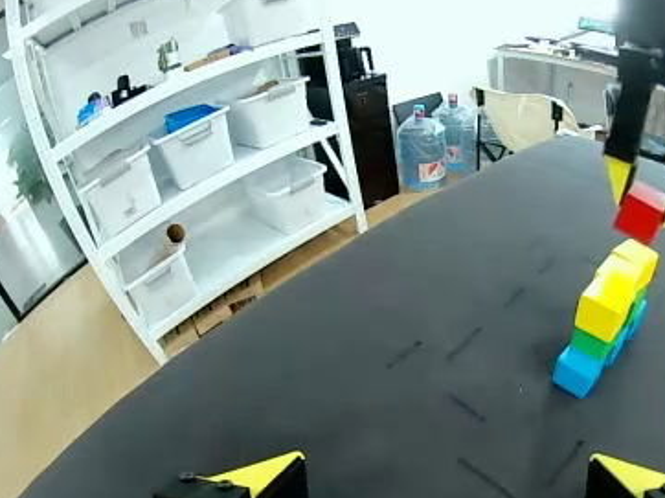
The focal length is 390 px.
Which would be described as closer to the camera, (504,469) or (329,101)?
(504,469)

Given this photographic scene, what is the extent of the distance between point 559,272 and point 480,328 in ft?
0.390

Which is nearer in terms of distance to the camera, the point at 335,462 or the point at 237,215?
the point at 335,462

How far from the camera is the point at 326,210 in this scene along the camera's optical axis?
5.926 ft

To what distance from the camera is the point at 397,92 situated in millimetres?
2217

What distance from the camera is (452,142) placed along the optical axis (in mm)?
2062

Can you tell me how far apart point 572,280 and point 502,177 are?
0.261m

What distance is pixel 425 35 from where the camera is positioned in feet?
6.964

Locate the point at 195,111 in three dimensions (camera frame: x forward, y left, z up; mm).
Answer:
(1464, 590, 571)

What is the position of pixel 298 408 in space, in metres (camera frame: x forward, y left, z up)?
(0.304, 0.033, -0.130)

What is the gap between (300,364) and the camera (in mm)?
343

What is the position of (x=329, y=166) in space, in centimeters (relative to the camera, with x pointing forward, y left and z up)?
(196.3, 2.8, 42.1)

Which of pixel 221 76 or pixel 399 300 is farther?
pixel 221 76

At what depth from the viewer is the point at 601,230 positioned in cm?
39.7

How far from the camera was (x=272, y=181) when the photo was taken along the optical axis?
1785 millimetres

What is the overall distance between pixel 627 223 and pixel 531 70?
3.067m

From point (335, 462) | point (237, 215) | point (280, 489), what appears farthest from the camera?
point (237, 215)

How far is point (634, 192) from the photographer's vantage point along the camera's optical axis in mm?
198

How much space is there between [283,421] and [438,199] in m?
0.370

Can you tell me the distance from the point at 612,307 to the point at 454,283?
7.56 inches

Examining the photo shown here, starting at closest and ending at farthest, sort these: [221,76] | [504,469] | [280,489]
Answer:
1. [280,489]
2. [504,469]
3. [221,76]

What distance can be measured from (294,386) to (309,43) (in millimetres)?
1399

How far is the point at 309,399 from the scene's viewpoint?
308mm
